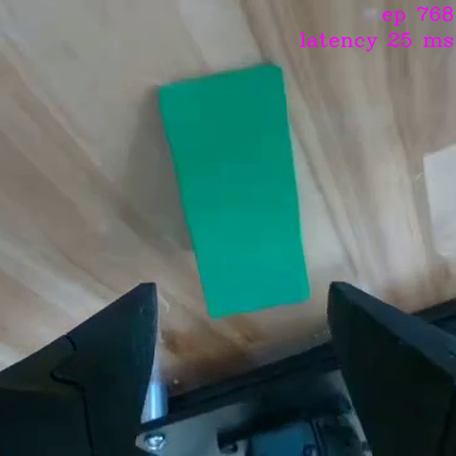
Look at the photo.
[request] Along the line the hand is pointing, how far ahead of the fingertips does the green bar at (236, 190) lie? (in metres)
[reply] 0.007 metres
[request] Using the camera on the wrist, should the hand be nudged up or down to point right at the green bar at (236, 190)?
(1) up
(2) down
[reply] 1
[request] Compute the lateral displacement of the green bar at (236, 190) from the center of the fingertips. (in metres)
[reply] left: 0.003 metres
